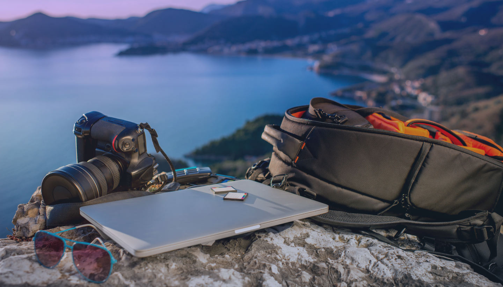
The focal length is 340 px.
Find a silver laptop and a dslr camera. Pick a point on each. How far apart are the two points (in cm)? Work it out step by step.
Silver laptop: at (195, 216), depth ≈ 50.6 cm
Dslr camera: at (101, 161), depth ≈ 60.9 cm
Offset in the image plane ≈ 20.1 cm
Depth offset = 60.9 − 50.6 = 10.3 cm
Straight-line distance = √(offset in the image plane² + depth offset²) = √(20.1² + 10.3²) = 22.6 cm
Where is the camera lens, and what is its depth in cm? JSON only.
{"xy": [82, 180], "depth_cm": 55.8}
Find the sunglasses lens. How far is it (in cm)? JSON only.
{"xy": [92, 261], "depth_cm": 42.4}
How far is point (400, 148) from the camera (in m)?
0.60
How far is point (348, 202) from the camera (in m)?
0.64
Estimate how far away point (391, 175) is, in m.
0.61
